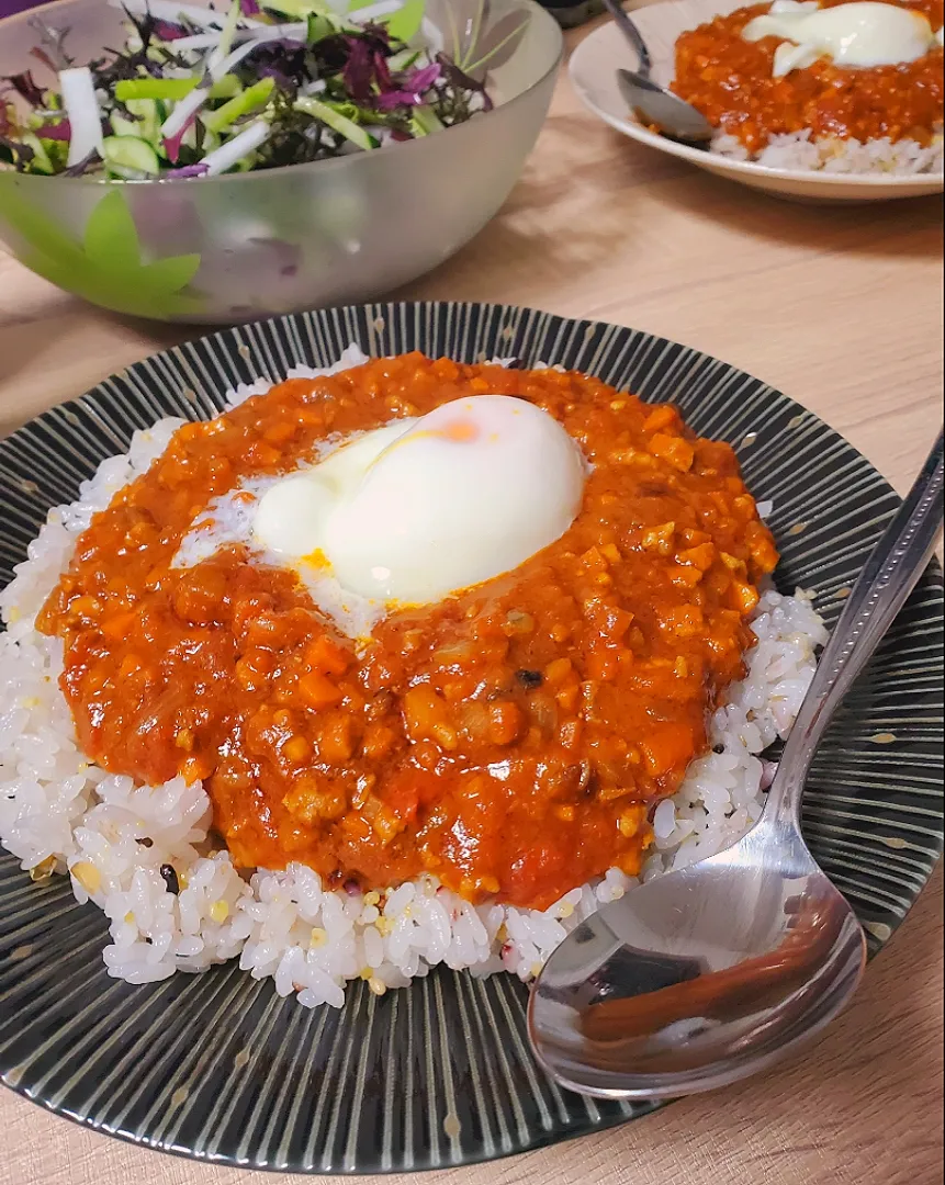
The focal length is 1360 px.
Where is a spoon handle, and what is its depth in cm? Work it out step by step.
Pixel: (861, 632)
Opposite edges: (768, 820), (940, 432)
Size in the image = √((940 − 768)² + (820 − 432)²) = 424 px
Actual size ≈ 9.0 cm
Depth = focal length × actual size ÷ size in the image = 1360 × 9.0 ÷ 424 = 28.9 cm
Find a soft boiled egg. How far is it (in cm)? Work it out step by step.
Pixel: (430, 501)
Opposite edges: (257, 544), (582, 461)
Size in the image = √((582 − 257)² + (544 − 461)²) = 335 px
Actual size ≈ 7.4 cm
Depth = focal length × actual size ÷ size in the image = 1360 × 7.4 ÷ 335 = 30.0 cm
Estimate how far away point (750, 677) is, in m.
0.31
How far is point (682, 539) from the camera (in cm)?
30.6
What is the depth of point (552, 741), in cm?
27.5
